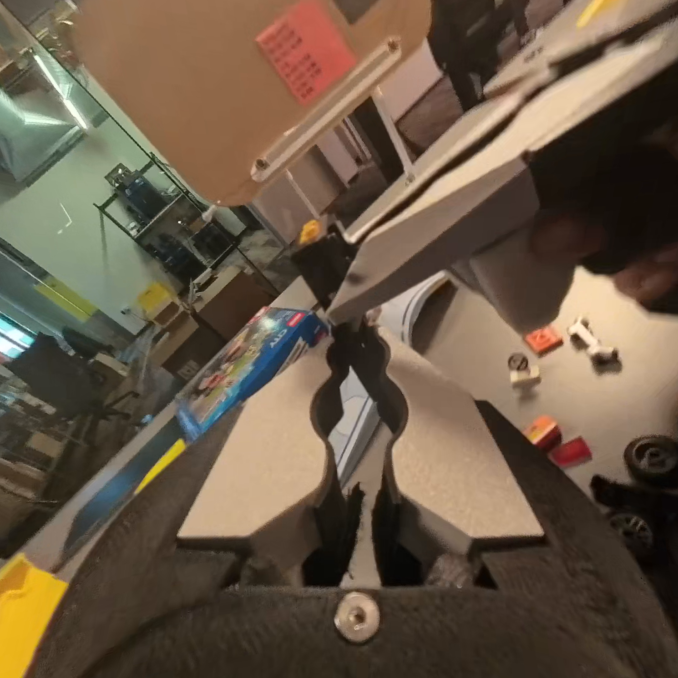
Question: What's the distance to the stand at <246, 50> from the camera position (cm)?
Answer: 43.1 cm

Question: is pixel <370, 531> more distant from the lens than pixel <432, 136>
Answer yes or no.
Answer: no

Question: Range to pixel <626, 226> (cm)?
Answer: 10.8 cm

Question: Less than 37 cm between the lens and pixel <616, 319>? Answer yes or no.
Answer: yes

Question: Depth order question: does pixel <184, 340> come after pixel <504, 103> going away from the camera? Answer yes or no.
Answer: yes

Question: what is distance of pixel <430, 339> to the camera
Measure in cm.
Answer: 29.8 cm

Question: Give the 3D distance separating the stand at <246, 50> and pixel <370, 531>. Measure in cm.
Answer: 49.1 cm

